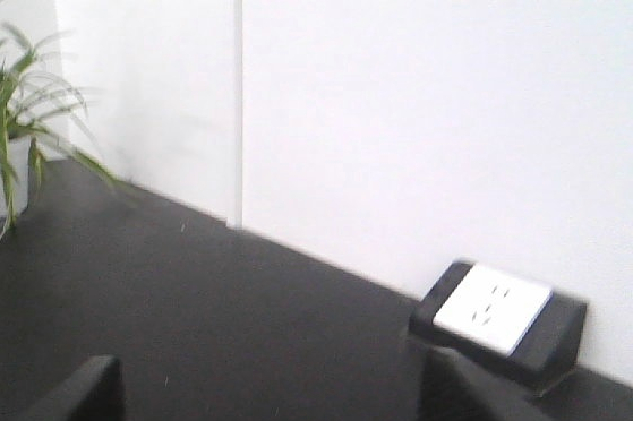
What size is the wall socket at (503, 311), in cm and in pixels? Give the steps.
Real span ≈ 8.4 cm
Endpoints: (454, 290), (531, 323)
Apparent span = √((531 − 454)² + (323 − 290)²) = 84 px
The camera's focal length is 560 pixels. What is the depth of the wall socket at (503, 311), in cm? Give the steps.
Depth = focal length × real span ÷ apparent span = 560 × 8.4 ÷ 84 = 56.0 cm
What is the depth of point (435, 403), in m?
0.110
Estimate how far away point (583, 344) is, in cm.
56.8
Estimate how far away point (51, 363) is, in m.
0.556
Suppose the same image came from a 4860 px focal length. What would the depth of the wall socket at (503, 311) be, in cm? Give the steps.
Depth = focal length × real span ÷ apparent span = 4860 × 8.4 ÷ 84 = 486.0 cm
